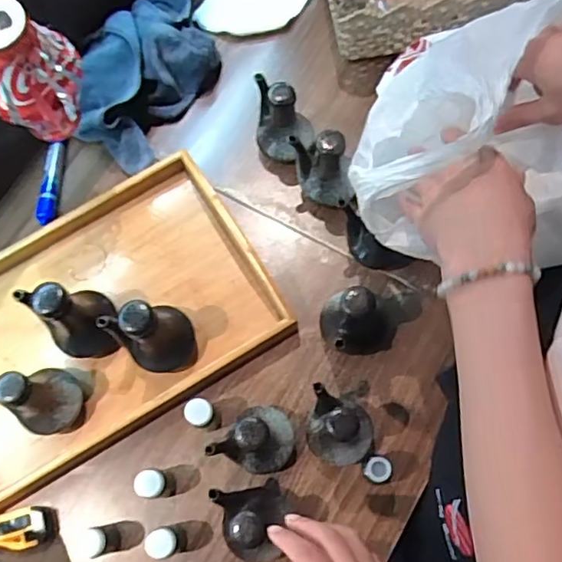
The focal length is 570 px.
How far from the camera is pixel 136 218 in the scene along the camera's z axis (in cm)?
67.5

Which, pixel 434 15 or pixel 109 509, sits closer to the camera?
pixel 109 509

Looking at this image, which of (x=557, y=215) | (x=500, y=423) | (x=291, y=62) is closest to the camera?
(x=500, y=423)

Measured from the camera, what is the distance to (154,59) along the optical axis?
669 mm

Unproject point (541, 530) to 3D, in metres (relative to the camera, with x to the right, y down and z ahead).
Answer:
(0.153, 0.146, 0.324)

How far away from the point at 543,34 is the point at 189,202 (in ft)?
1.278

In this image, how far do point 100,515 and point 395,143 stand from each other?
1.505 ft

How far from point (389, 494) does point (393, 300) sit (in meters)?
0.206

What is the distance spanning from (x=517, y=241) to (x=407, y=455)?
0.943 feet

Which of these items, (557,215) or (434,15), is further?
(434,15)

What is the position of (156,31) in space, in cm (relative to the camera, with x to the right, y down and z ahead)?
(-13.9, -27.7, 66.6)

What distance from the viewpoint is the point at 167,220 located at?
668mm

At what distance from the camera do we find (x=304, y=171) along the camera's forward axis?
2.099 feet

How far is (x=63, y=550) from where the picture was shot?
0.557m

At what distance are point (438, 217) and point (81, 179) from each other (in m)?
0.463

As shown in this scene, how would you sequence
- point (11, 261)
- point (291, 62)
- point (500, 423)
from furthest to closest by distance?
point (291, 62)
point (11, 261)
point (500, 423)

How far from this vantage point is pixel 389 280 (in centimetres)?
63.4

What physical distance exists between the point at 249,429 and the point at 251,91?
43.2 cm

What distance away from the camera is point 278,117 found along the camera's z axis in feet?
2.125

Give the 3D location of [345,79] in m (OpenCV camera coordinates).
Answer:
(0.079, -0.245, 0.724)

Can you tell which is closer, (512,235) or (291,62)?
(512,235)

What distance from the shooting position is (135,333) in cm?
52.4

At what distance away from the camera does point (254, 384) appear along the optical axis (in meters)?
0.607
